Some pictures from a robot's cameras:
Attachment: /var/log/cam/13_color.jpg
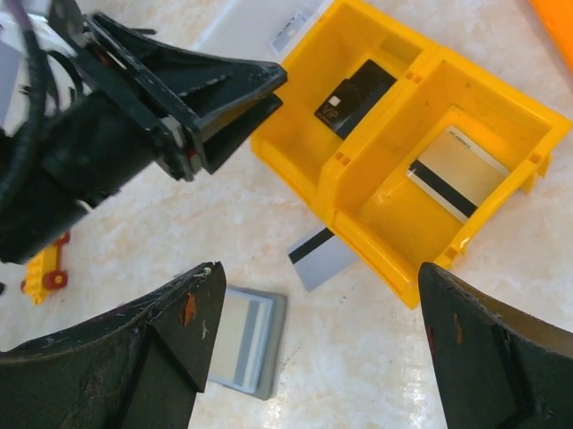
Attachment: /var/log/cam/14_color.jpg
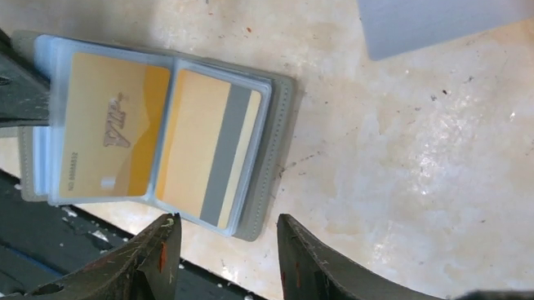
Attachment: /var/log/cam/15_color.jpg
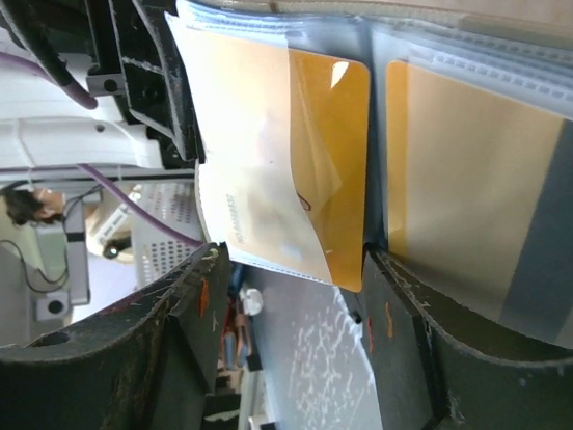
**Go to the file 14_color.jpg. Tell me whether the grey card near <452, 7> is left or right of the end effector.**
The grey card near <452, 7>? right.

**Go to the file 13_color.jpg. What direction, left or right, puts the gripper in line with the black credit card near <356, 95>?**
I'm going with right.

